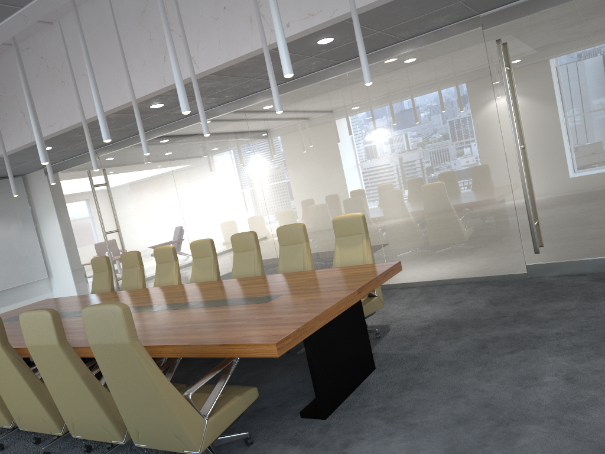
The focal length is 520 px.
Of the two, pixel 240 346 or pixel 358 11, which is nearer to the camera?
pixel 240 346

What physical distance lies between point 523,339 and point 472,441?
1.85m

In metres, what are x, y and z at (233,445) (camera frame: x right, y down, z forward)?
(-0.54, 1.72, 4.12)

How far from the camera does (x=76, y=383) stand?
12.6 ft

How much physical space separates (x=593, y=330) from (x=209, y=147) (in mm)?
6798

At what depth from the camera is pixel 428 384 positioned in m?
4.45

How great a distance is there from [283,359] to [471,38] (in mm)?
4719

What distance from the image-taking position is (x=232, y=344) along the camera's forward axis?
3695mm

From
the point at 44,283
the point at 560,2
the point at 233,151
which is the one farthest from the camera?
the point at 44,283

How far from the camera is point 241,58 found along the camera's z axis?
624 cm

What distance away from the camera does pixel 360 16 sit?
18.5ft

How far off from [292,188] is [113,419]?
5.37 m

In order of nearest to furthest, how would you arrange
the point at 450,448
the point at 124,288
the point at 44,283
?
1. the point at 450,448
2. the point at 124,288
3. the point at 44,283

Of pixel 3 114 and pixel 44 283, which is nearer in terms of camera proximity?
pixel 3 114

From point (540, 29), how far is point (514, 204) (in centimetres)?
218

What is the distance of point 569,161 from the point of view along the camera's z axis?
6531 mm

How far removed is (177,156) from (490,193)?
573 centimetres

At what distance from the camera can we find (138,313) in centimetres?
571

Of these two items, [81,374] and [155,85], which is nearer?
[81,374]

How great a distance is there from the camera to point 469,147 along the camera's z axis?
7.09 meters

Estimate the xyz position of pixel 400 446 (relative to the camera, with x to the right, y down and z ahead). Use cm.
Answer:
(67, 150, 358)

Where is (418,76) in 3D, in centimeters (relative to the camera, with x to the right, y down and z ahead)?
(161, -209, 727)

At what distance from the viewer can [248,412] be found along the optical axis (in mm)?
4688
